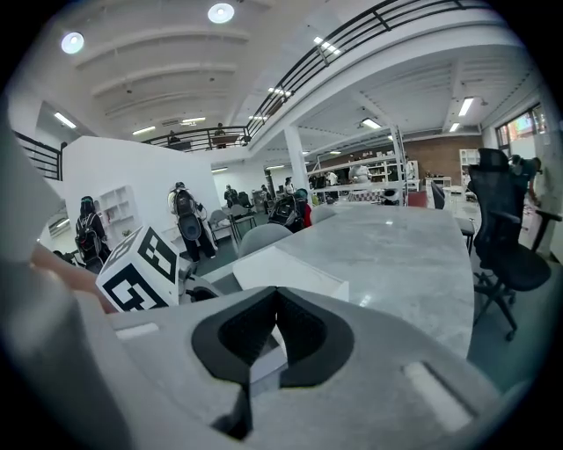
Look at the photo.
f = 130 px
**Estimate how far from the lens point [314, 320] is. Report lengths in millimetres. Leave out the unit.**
62

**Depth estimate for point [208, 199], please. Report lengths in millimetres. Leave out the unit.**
2757

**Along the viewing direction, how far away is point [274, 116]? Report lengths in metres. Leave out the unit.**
2.704

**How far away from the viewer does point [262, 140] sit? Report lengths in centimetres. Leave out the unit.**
356.3

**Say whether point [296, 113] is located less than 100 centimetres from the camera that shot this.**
no

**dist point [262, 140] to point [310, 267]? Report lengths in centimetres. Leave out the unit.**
421.6

